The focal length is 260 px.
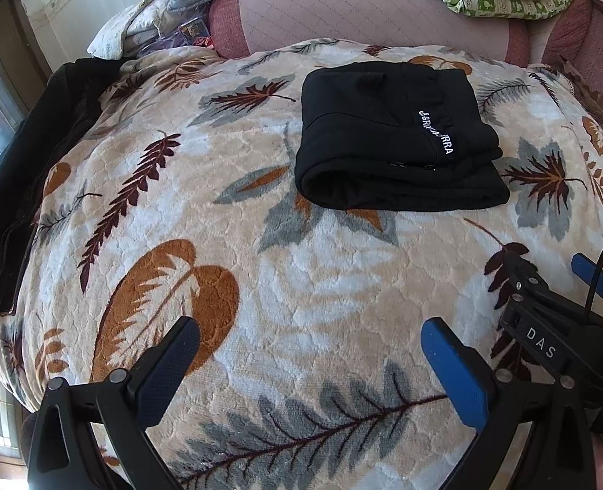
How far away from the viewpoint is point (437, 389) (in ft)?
0.410

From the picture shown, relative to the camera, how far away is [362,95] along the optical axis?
0.660 feet

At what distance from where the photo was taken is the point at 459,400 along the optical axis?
0.067m

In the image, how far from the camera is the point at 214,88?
0.361m

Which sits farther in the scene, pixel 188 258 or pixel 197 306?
pixel 188 258

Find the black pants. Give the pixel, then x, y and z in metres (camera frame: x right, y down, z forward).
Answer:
[392,143], at (0.066, -0.074, 0.173)

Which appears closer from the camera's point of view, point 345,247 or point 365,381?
point 365,381

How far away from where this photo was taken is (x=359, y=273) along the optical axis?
175 millimetres

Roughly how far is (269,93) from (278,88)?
0.055ft

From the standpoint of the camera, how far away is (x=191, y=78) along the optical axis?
1.361ft

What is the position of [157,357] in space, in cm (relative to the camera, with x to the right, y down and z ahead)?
(-5.2, 4.1, 7.8)

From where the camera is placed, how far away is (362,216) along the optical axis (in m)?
0.200

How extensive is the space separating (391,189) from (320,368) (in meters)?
0.135

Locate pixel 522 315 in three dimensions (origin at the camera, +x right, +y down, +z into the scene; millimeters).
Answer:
(116, 38, 98)

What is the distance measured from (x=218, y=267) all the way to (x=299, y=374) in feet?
0.320

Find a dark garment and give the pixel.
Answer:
[18, 178]

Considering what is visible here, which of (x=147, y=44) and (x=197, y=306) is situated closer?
(x=197, y=306)

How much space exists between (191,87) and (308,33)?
0.888 ft

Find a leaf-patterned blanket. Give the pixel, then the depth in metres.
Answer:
(304, 279), 0.178 metres

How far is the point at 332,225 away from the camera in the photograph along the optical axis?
0.652ft
